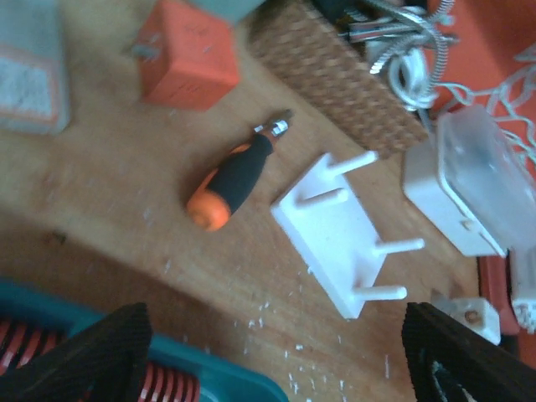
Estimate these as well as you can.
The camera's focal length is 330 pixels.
- Is the wicker basket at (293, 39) right of the gripper or left of it?
- Right.
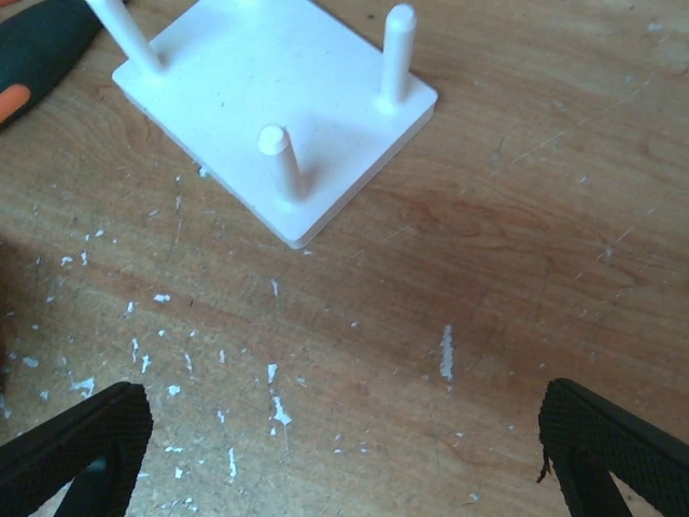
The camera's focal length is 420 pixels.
- Is the screwdriver right of the gripper or left of it?
- Left.
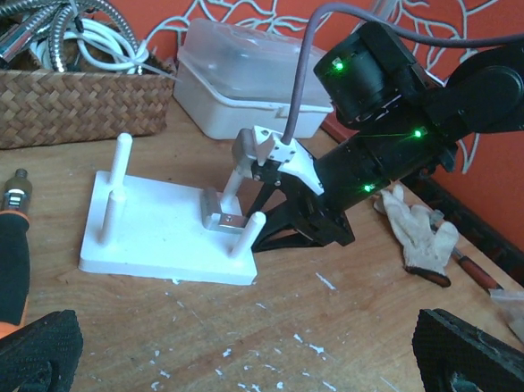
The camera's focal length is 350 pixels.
- Is the wicker basket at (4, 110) right of the gripper or left of it?
- Left.
